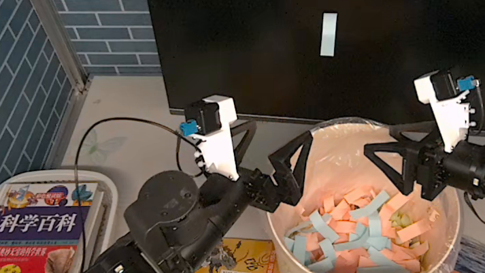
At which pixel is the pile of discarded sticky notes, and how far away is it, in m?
(361, 236), 0.804 m
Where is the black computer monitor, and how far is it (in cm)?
(300, 26), 74.5 cm
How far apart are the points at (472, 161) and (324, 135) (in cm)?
24.6
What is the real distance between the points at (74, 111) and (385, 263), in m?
0.843
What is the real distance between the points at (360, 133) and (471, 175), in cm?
22.8
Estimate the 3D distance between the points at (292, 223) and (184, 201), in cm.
40.4
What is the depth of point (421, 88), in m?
0.580
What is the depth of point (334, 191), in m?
0.876
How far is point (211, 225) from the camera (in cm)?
53.9
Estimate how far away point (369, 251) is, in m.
0.804
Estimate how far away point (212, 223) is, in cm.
54.3
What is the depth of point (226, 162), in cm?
55.1
